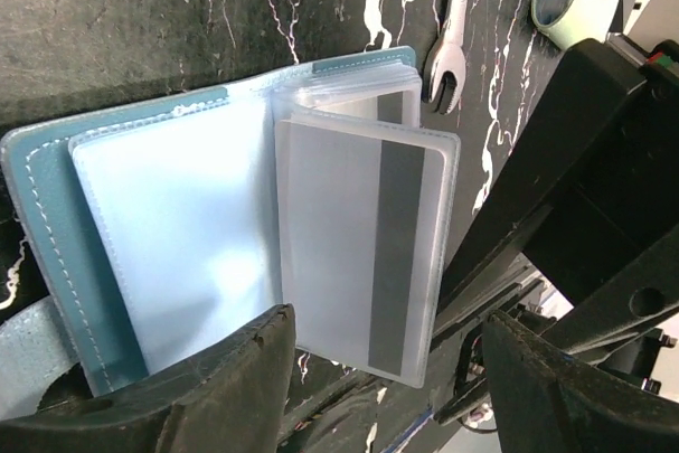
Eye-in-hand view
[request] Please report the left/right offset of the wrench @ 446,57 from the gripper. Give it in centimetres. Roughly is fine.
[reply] 3cm right
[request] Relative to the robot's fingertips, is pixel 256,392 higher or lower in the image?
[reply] lower
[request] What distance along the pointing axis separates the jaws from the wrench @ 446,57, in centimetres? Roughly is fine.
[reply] ~14cm
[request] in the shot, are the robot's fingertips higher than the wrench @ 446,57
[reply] no
